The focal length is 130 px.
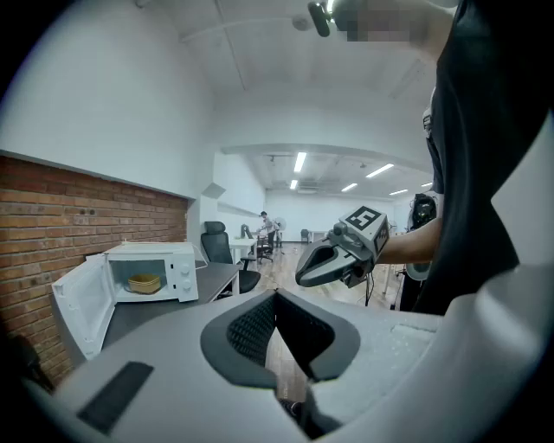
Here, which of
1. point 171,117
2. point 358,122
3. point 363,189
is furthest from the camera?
point 363,189

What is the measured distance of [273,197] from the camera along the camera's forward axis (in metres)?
5.052

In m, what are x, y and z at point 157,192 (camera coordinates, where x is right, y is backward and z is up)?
(-1.131, -0.966, 0.270)

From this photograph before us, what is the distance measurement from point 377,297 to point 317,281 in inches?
92.95

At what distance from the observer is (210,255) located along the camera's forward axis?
1.506m

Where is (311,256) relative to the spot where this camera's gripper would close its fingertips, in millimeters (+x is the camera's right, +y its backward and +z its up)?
(56, -125, -13)

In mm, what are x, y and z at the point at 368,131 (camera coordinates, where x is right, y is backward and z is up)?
(1306, -1429, 1278)

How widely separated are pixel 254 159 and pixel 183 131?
8.796ft

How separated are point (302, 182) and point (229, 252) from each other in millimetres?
3989

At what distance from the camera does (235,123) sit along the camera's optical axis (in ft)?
4.858

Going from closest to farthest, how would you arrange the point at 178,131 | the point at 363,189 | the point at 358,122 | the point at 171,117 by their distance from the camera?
the point at 171,117 → the point at 178,131 → the point at 358,122 → the point at 363,189

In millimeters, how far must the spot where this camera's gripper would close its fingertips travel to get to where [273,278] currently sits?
2699

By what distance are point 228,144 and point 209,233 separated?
3.804 ft

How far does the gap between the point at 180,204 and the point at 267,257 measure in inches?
112.01

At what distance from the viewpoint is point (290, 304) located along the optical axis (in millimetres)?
78

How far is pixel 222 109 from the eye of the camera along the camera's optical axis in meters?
1.496

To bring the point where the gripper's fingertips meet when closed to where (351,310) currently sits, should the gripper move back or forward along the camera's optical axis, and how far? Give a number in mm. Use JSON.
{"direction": "back", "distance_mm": 54}

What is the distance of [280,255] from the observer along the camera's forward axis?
431.4cm

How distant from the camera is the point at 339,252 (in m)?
0.221

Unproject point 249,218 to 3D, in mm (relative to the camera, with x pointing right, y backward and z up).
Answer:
(-892, -4222, 84)

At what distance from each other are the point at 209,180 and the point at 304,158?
98.64 inches

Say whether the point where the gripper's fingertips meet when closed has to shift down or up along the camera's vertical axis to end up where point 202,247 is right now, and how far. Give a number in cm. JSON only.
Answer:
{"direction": "down", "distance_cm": 27.1}

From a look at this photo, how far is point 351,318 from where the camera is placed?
4.9cm

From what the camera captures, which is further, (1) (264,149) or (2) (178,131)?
(1) (264,149)

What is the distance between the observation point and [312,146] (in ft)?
4.953

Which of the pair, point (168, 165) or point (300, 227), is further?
point (300, 227)

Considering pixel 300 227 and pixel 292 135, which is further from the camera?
pixel 300 227
